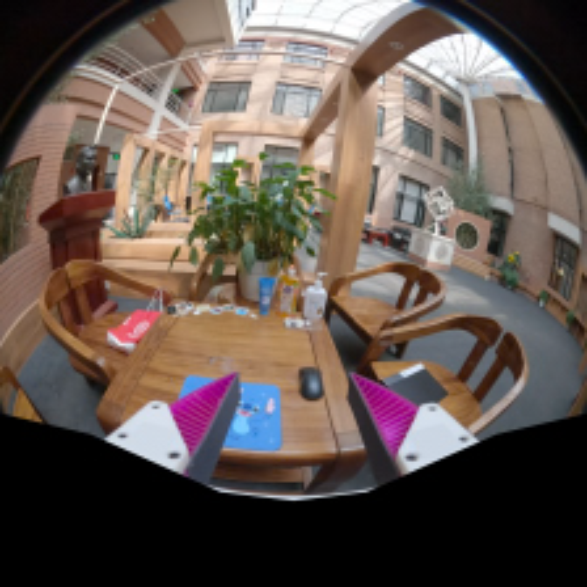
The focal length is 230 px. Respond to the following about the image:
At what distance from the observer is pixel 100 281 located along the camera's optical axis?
1465mm

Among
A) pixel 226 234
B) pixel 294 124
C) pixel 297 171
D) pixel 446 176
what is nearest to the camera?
pixel 297 171

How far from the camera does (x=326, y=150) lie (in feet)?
20.58

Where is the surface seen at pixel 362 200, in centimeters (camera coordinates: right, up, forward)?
(59.7, 79.7, 180.8)

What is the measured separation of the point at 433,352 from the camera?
1822 mm

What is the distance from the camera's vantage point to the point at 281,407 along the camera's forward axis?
0.52 meters

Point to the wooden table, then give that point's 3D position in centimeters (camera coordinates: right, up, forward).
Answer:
[224,349], at (-22.5, -18.4, 70.1)

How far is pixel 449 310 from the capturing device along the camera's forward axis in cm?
272.8

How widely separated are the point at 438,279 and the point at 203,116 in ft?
25.98

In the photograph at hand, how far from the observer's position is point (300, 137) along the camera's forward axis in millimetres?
4097

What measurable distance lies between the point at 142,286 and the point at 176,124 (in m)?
7.24

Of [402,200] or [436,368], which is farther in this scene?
[402,200]

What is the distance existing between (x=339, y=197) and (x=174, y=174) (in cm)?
640.0

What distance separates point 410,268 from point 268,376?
55.19 inches

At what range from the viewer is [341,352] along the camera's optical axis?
5.727 ft

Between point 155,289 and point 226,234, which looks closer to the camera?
point 155,289

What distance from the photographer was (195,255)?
1.38 meters

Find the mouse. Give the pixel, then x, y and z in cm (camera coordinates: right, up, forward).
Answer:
(310, 383), at (4.4, -24.1, 57.4)

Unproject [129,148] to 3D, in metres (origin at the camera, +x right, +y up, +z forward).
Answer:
(-4.012, 3.537, 3.536)
